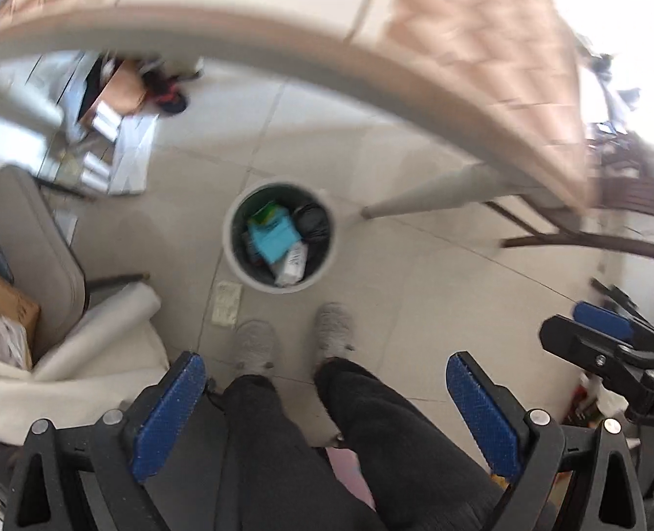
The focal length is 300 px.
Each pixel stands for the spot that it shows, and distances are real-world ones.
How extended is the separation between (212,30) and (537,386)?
176.0cm

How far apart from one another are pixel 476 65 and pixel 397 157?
30.59 inches

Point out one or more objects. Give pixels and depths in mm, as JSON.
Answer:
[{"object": "round white trash bin", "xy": [234, 256], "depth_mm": 624}, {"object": "teal packet", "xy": [273, 240], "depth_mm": 631}]

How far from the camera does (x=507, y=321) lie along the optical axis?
1.10 m

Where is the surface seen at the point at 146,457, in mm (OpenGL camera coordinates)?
(-55, -59, -65)

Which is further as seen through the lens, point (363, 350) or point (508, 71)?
point (363, 350)

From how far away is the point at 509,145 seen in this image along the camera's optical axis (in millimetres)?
218

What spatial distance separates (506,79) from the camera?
0.22m

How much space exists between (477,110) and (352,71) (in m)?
0.11

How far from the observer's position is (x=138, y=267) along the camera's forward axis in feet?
2.62

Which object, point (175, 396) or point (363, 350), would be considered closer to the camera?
point (175, 396)

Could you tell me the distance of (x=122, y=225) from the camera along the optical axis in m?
0.78

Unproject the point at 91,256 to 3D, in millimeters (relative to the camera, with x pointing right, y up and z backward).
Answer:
(-773, 30, -757)

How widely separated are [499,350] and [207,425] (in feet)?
3.74

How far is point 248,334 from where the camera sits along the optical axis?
0.85m

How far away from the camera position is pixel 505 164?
0.24m

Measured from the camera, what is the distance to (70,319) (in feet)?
1.30

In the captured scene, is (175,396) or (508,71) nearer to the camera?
(175,396)
